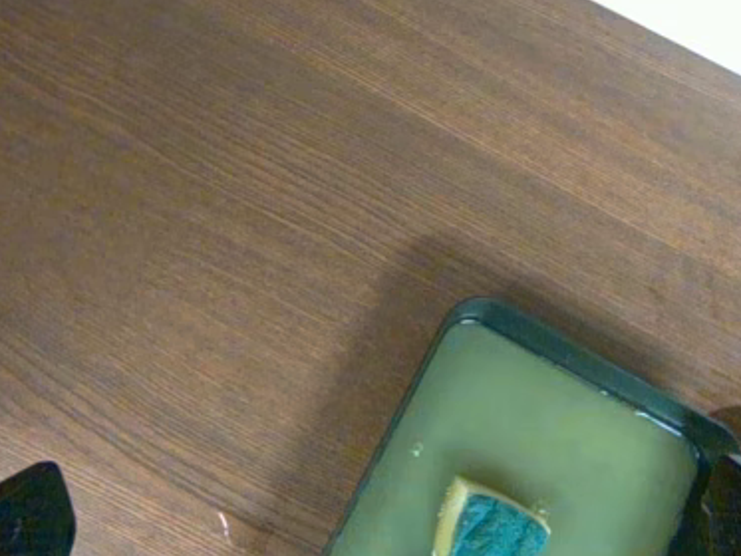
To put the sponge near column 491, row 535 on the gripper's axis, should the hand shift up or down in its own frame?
Down.

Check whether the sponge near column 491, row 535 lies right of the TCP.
Yes.

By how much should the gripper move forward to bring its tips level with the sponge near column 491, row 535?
17.0cm.

